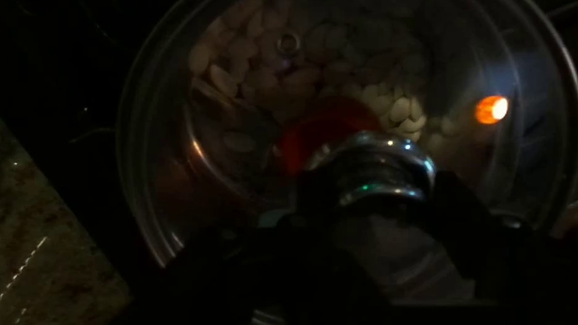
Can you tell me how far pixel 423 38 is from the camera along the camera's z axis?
0.252 meters

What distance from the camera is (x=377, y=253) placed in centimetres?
16.0

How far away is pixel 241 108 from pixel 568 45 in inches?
9.49

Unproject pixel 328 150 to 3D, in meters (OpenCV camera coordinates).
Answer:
(0.015, -0.004, 0.173)

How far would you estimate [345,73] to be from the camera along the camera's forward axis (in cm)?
26.8

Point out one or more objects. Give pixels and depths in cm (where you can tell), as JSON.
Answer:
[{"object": "shiny round knob", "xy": [372, 167], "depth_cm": 16.0}, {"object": "lid", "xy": [455, 46]}]

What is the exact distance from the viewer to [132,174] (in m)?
0.201

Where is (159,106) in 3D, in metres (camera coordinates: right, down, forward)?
(-0.057, -0.025, 0.202)

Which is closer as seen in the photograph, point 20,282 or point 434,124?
point 434,124

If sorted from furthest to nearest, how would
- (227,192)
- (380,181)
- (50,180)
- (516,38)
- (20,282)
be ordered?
1. (20,282)
2. (50,180)
3. (227,192)
4. (516,38)
5. (380,181)

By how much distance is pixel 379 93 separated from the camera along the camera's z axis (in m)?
0.273

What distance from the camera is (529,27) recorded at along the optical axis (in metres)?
0.172

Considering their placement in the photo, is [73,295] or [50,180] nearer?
[50,180]

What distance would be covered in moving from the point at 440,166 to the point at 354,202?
0.441 feet

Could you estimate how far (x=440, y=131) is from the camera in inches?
10.51

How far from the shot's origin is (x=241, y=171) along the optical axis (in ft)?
0.992

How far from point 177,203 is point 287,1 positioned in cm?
12.3

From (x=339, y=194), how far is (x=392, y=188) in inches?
0.70
